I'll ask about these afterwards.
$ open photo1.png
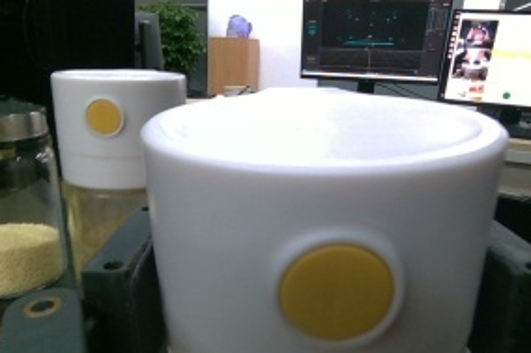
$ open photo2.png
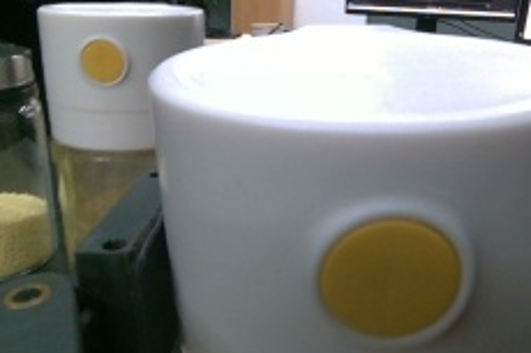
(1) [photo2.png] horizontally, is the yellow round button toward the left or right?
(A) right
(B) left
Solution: B
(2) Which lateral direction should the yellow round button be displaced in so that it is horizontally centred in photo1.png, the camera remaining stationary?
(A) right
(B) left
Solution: A
